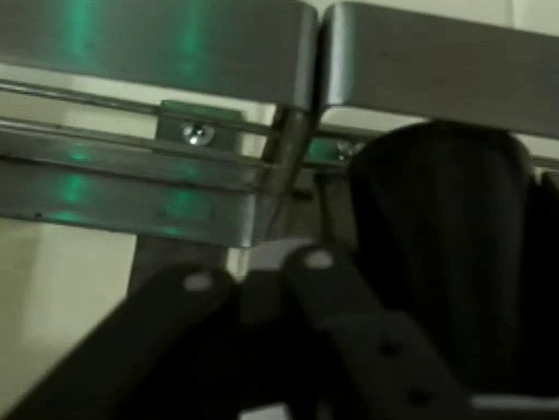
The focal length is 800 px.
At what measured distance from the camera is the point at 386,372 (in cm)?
9.4

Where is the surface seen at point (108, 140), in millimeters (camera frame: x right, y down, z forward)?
(-44, -18, 204)

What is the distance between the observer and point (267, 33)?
0.500 feet

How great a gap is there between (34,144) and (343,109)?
103mm

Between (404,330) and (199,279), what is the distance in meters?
0.033

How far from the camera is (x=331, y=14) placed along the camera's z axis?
0.521 feet

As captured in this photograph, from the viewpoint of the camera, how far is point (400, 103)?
151 mm

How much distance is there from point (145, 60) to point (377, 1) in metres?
0.140

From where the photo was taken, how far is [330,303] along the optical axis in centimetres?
11.5

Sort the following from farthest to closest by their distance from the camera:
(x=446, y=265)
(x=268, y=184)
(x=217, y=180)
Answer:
1. (x=217, y=180)
2. (x=268, y=184)
3. (x=446, y=265)

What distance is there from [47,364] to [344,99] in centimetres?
10.9

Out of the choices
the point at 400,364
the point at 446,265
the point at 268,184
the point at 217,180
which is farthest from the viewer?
the point at 217,180

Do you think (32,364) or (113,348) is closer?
(113,348)

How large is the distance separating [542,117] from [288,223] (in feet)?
0.293

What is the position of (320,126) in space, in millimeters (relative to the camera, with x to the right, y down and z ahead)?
(8, -17, 160)

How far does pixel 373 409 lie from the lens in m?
0.088

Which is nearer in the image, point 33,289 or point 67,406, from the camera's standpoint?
point 67,406

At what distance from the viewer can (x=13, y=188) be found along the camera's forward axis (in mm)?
219

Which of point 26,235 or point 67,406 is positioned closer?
point 67,406

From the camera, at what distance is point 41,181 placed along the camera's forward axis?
22.1 cm

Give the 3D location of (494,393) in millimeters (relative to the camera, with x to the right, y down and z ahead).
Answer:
(34, 29, 129)

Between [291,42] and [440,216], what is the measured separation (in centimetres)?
4.4

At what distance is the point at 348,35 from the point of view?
155 mm
